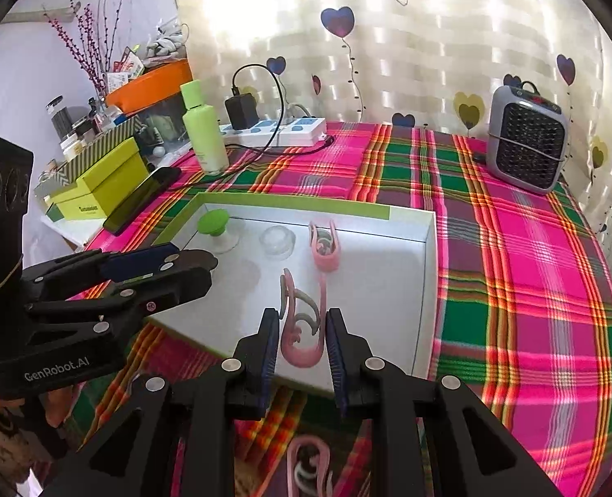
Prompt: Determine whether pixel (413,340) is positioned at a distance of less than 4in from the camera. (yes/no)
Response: No

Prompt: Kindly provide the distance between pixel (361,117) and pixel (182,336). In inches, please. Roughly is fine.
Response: About 19in

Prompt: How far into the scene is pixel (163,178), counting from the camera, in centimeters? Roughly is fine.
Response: About 37cm

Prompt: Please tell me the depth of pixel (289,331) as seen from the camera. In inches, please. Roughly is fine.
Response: About 4in

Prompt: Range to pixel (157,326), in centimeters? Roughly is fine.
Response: About 18cm

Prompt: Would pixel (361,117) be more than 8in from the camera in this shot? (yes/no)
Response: Yes

